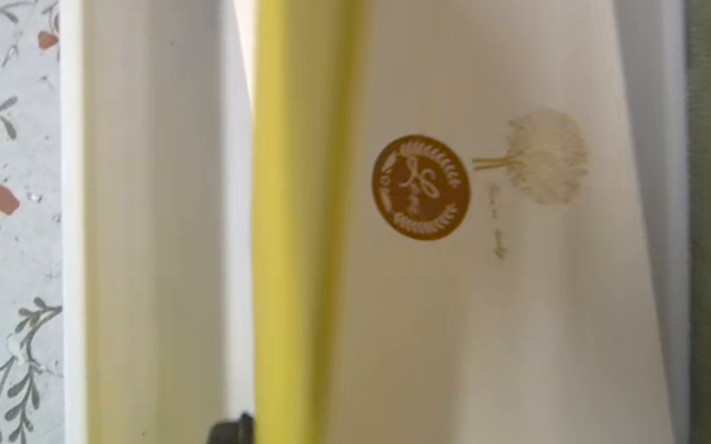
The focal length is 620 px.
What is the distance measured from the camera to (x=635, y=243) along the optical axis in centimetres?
18.3

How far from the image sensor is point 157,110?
197 millimetres

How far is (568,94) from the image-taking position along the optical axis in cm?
17.6

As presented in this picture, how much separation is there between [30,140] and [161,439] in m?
0.104

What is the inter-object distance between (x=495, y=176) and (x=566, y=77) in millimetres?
31

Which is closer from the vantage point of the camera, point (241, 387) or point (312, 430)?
point (312, 430)

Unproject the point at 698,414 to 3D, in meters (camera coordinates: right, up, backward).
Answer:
(0.090, -0.046, -0.194)

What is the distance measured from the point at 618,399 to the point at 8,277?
0.188 metres

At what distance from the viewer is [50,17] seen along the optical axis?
0.191 meters

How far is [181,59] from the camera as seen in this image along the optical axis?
19.8 centimetres

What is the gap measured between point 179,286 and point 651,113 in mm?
152

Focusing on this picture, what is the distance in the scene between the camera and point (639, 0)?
177 millimetres

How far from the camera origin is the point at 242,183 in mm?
214

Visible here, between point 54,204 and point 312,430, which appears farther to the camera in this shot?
point 54,204

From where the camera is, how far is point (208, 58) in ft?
0.666

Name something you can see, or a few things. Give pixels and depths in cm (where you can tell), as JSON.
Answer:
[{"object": "cream envelope", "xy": [512, 333]}, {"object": "storage box", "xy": [82, 145], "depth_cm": 14.4}]

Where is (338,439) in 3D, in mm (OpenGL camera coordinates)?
(-6, -53, -179)

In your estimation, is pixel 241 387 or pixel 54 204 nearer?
pixel 54 204
